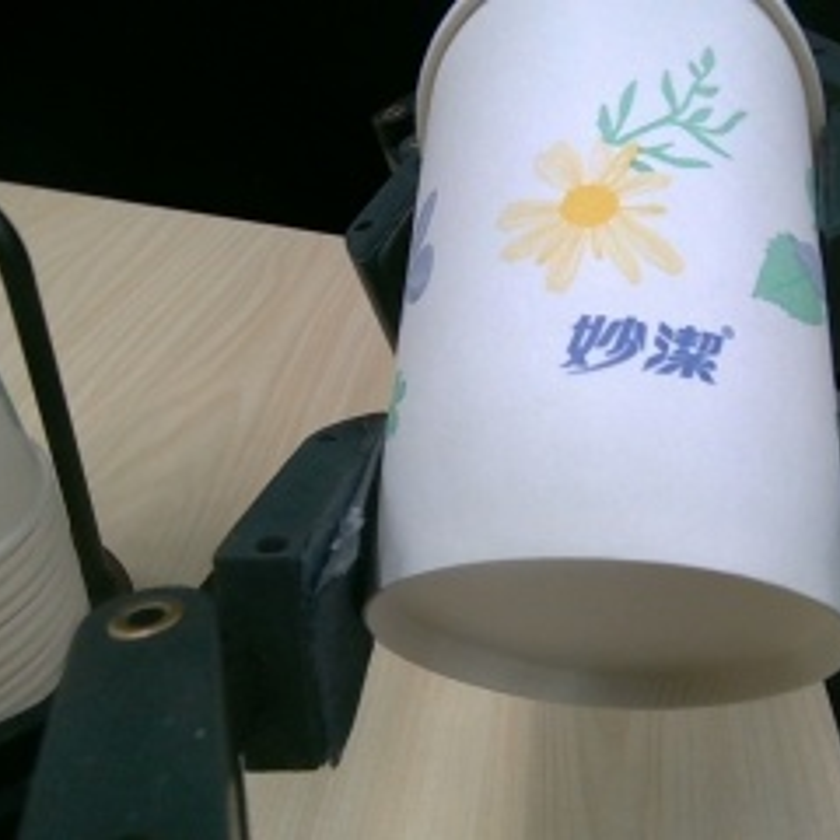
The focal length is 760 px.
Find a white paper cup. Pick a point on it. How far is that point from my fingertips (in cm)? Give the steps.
Where the fingertips would meet: at (597, 470), depth ≈ 11.4 cm
White paper cup: at (617, 572), depth ≈ 6.0 cm
Ahead = object depth - fingertip depth = 6.0 - 11.4 = -5.4 cm
Right of the fingertips ≈ -0.3 cm
Down from the fingertips ≈ 0.5 cm
Straight-line distance = √(ahead² + right² + down²) = √((-5.4)² + (-0.3)² + 0.5²) = 5.4 cm
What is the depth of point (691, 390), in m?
0.063
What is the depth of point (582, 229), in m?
0.069
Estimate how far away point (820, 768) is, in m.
0.226
